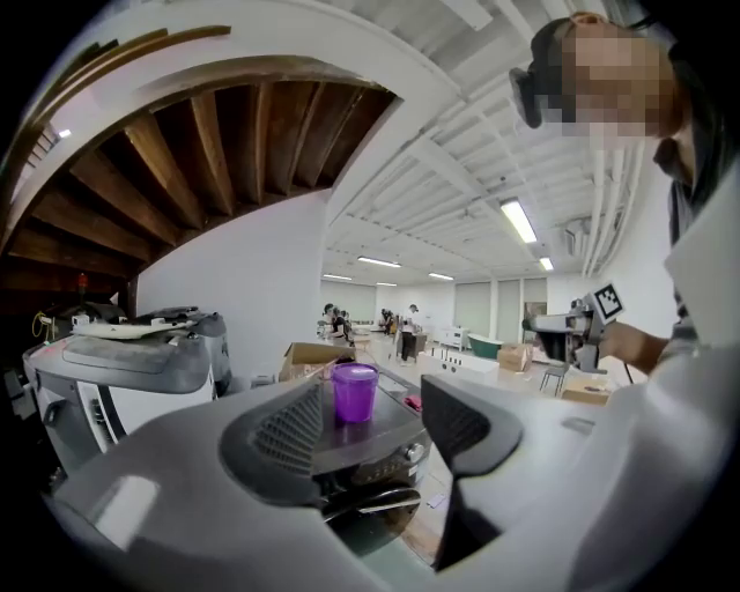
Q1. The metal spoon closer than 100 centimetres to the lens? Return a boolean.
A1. No metal spoon in this image

